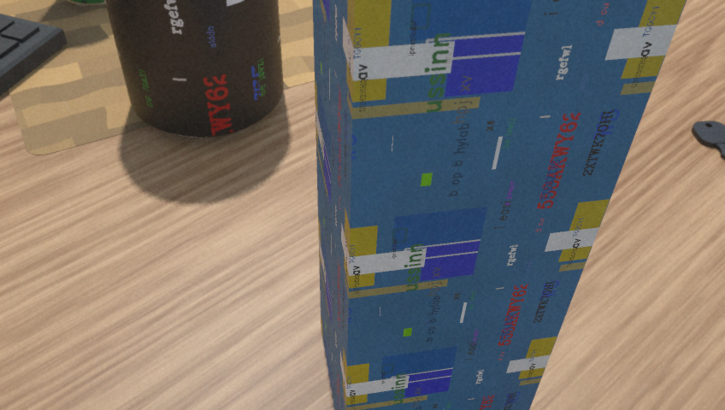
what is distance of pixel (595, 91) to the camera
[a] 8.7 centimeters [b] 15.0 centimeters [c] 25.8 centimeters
[b] 15.0 centimeters
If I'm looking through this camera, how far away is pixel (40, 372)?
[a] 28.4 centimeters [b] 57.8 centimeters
[a] 28.4 centimeters
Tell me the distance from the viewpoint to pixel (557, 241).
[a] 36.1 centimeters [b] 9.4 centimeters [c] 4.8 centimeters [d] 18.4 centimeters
[d] 18.4 centimeters
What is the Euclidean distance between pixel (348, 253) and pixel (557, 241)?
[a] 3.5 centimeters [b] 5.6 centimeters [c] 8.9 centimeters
[b] 5.6 centimeters
